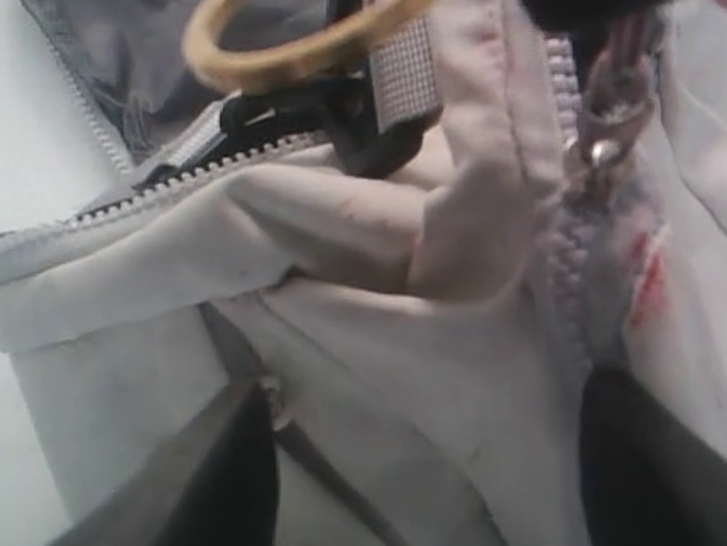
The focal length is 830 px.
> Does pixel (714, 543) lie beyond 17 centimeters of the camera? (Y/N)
N
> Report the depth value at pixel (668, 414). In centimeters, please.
9.8 centimeters
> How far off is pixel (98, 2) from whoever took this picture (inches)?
13.5 inches
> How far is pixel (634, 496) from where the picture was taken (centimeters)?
9.6 centimeters
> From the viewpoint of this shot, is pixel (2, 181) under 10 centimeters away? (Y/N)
N
